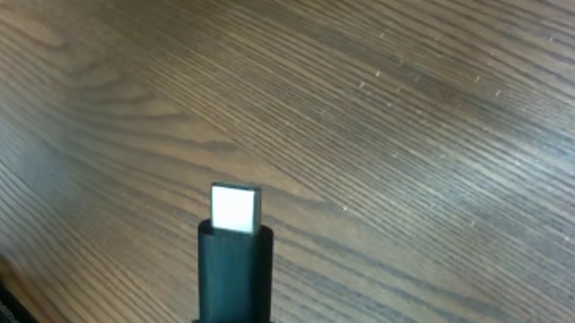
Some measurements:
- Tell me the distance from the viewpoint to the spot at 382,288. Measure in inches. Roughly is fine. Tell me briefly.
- Estimated at 11in.
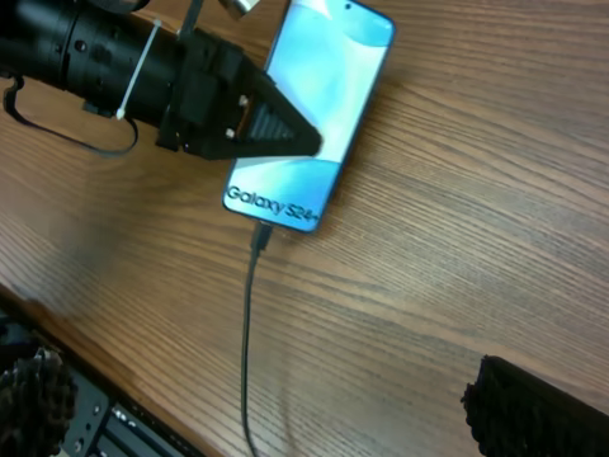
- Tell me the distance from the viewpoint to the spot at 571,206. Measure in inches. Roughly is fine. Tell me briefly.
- Estimated at 12in.
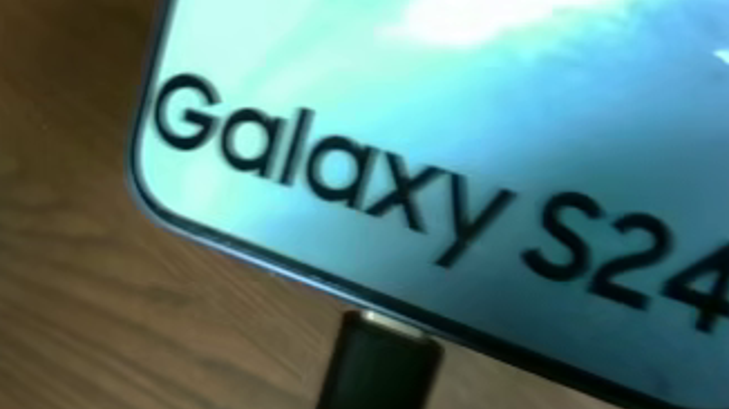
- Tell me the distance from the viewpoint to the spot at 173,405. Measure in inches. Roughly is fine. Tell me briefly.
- Estimated at 12in.
